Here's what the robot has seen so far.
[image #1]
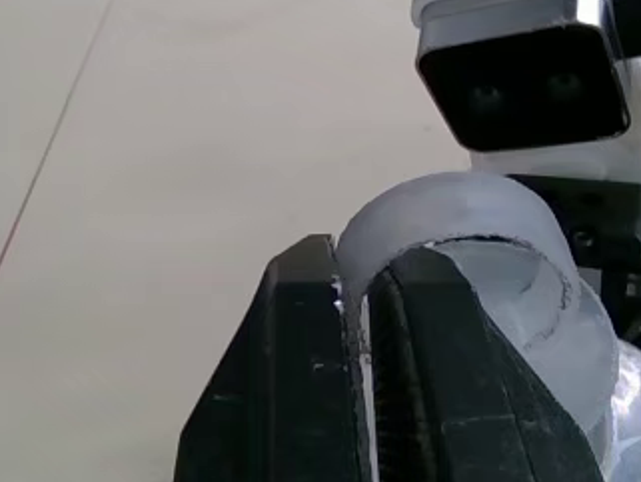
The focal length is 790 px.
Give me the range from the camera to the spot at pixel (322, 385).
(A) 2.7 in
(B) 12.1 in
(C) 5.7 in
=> A
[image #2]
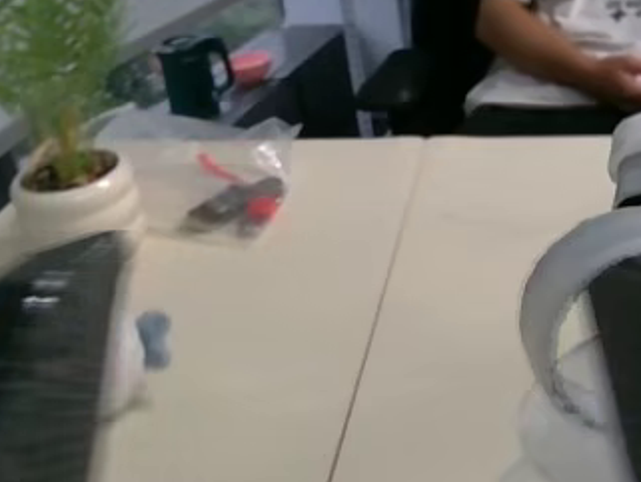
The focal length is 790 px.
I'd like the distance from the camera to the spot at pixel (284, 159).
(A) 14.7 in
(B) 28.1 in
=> B
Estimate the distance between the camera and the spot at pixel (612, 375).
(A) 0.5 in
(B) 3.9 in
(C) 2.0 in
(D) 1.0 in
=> B
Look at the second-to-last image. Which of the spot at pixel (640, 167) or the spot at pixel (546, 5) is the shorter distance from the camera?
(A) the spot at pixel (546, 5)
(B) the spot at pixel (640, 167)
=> A
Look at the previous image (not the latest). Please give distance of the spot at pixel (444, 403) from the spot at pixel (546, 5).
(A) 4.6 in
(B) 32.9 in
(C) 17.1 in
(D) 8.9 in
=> A
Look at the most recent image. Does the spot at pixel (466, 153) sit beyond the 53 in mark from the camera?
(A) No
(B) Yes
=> A
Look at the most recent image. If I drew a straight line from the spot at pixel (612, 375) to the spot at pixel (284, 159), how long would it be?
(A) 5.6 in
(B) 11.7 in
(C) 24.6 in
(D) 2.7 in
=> C
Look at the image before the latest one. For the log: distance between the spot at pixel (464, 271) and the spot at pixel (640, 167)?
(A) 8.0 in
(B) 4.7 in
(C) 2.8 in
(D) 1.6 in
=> B
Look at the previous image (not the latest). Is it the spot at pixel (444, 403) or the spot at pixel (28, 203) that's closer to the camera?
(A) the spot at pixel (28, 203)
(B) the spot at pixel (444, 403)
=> B
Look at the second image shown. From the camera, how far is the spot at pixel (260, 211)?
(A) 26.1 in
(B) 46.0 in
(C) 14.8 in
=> A
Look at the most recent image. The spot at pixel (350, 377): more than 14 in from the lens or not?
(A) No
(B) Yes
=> B
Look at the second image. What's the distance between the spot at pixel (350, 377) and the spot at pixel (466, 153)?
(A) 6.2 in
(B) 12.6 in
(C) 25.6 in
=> B
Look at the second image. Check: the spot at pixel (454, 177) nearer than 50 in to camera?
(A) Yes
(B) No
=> A
